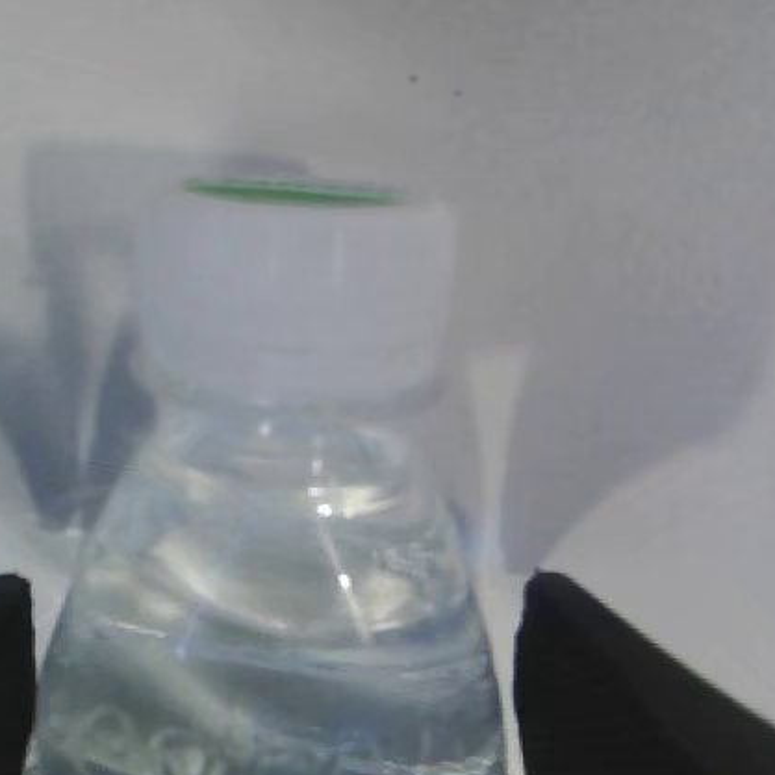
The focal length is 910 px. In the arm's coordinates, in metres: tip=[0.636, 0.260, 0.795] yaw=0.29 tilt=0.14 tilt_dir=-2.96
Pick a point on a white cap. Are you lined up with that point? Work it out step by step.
White cap: pixel (288, 292)
Spot straight below the gripper: (281, 616)
Gap right in the image ≈ -0.001 m
Gap up in the image ≈ 0.044 m
Image right, in the arm's axes = (cos(yaw), sin(yaw)) = (cos(0.29), sin(0.29)) = (0.958, 0.286)
Image up, in the arm's axes = (-sin(yaw), cos(yaw)) = (-0.286, 0.958)
Move = gap right · image right + gap up · image up = -0.001 · (0.958, 0.286) + 0.044 · (-0.286, 0.958) = (-0.014, 0.042) m
New position = tip + move = (0.636, 0.260) + (-0.014, 0.042) = (0.622, 0.302) m
Distance to move = √((-0.014)² + 0.042²) = 0.044 m
Lined up (within 0.02 m)? 0.044 ≥ 0.02, so no
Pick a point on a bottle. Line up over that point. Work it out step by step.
Bottle: pixel (267, 688)
Spot straight below the gripper: (281, 616)
Gap right in the image ≈ -0.002 m
Gap up in the image ≈ -0.009 m
Image right, in the arm's axes = (cos(yaw), sin(yaw)) = (cos(0.29), sin(0.29)) = (0.958, 0.286)
Image up, in the arm's axes = (-sin(yaw), cos(yaw)) = (-0.286, 0.958)
Move = gap right · image right + gap up · image up = -0.002 · (0.958, 0.286) + (-0.009) · (-0.286, 0.958) = (0.001, -0.009) m
New position = tip + move = (0.636, 0.260) + (0.001, -0.009) = (0.637, 0.251) m
Distance to move = √(0.001² + (-0.009)²) = 0.009 m
Lined up already (within 0.02 m)? 0.009 < 0.02, so yes
